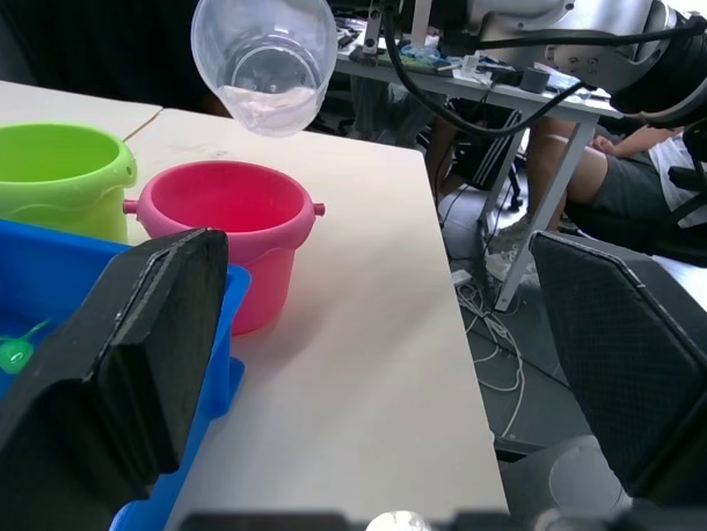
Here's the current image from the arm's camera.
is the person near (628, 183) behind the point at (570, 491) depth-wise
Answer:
yes
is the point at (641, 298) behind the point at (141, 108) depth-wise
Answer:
no
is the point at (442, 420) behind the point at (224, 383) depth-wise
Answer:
yes
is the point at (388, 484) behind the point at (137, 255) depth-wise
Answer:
yes
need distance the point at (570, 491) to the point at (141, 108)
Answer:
66.3 cm
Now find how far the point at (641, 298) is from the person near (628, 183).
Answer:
142.8 cm
